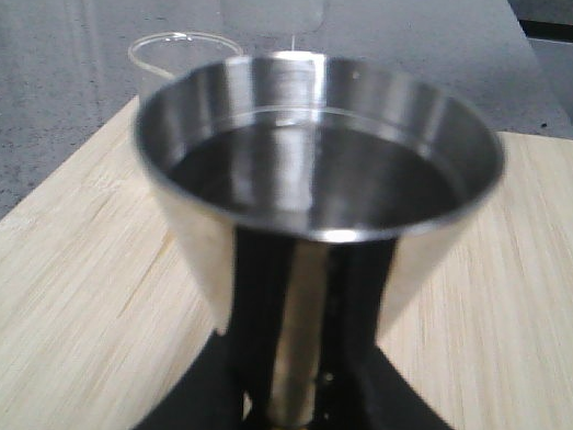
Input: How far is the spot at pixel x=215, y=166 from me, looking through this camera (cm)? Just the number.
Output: 9.8
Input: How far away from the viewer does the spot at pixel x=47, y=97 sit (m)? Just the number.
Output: 0.366
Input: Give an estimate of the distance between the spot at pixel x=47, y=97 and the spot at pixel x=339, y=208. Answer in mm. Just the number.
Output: 320
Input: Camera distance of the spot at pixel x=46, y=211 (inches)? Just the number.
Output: 9.4
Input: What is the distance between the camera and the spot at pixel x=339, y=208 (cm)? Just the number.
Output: 10.8
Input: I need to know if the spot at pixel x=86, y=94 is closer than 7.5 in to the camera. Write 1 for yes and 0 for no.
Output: 0
